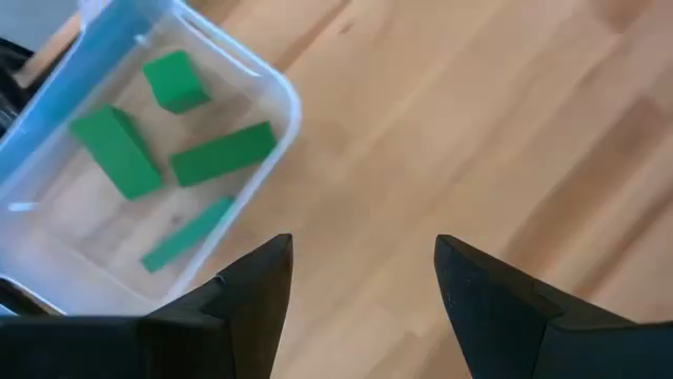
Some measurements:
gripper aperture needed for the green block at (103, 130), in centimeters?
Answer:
About 3.4 cm across.
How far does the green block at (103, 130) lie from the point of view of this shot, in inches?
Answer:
Around 9.3 in.
